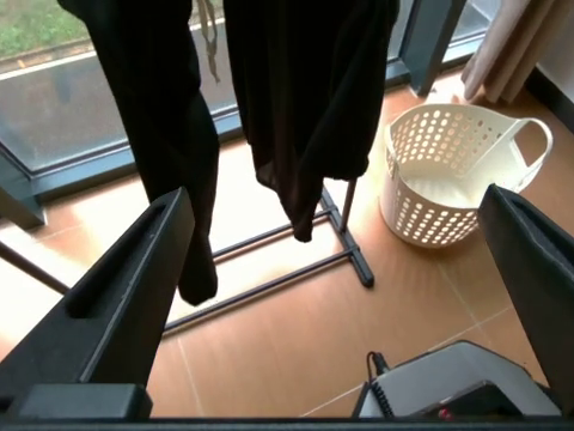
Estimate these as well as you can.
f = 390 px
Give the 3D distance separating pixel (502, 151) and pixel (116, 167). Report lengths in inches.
51 in.
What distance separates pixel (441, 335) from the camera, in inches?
44 in.
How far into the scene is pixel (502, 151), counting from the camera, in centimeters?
116 cm.
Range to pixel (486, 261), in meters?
1.21 m.
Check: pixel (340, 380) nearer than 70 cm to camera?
No.
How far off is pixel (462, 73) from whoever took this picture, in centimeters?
153 cm.
